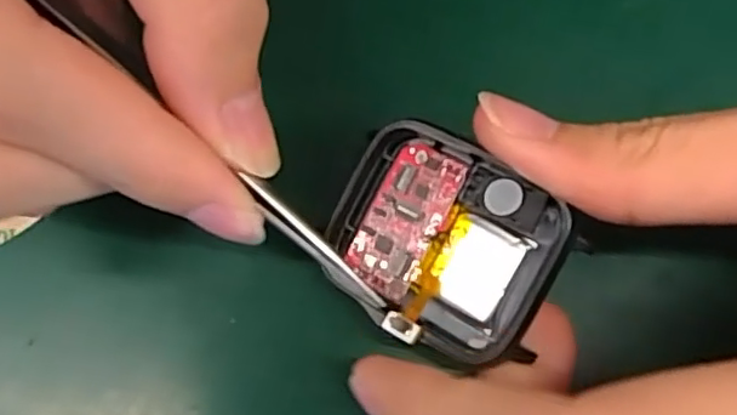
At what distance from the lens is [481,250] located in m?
0.131

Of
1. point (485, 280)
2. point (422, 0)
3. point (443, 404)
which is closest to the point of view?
point (443, 404)

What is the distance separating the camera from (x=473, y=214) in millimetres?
133

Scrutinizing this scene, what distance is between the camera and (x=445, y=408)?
101 millimetres

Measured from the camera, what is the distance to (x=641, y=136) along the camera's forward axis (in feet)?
0.382

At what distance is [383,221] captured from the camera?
140 mm

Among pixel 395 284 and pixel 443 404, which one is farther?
pixel 395 284

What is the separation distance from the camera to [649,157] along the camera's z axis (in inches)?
4.51

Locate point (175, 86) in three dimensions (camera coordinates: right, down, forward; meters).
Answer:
(-0.033, -0.021, 0.120)

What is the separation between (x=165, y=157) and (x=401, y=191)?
4.6 cm

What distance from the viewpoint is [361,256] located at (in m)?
0.139

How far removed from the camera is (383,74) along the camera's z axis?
0.178 metres

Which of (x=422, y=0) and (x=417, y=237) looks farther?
(x=422, y=0)

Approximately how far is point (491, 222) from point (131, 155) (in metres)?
0.065

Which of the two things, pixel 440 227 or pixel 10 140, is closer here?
pixel 10 140

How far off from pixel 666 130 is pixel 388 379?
61 mm

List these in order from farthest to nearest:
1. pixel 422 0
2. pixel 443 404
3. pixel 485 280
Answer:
pixel 422 0 → pixel 485 280 → pixel 443 404

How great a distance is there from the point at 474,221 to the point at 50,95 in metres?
0.076

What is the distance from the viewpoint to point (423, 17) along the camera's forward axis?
177 millimetres

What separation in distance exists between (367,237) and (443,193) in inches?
0.68

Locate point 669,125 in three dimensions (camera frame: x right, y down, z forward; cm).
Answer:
(5.0, -1.4, 11.6)

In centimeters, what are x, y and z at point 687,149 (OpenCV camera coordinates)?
(5.2, -0.9, 11.3)
